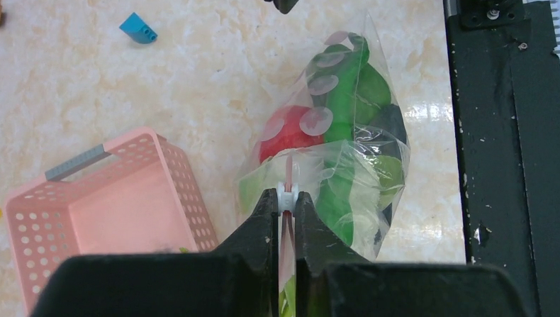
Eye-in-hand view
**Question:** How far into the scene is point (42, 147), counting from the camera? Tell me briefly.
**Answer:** Approximately 47.0 centimeters.

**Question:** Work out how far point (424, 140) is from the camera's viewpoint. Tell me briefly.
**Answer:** It's roughly 36.9 centimeters from the lens.

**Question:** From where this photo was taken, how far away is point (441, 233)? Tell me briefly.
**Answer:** It's roughly 34.8 centimeters from the lens.

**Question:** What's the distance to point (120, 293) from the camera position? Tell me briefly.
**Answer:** The camera is 3.1 centimeters from point (120, 293).

